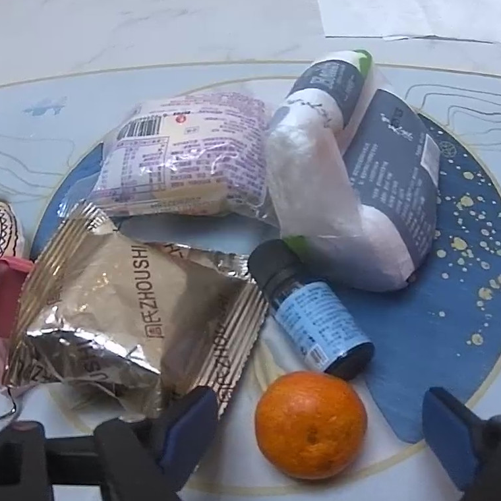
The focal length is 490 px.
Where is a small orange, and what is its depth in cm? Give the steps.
Location: (310, 419)
Edge pixels: (255, 418), (364, 433)
Span in pixels = sqrt((364 - 255)^2 + (433 - 418)^2) = 110 px
Actual span ≈ 3.5 cm
Depth = focal length * actual span / span in pixels = 490 * 3.5 / 110 = 15.6 cm
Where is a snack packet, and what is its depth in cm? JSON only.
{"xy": [142, 324], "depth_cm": 16.0}
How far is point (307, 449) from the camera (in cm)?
14.7
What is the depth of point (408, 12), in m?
0.357
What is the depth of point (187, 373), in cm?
16.4
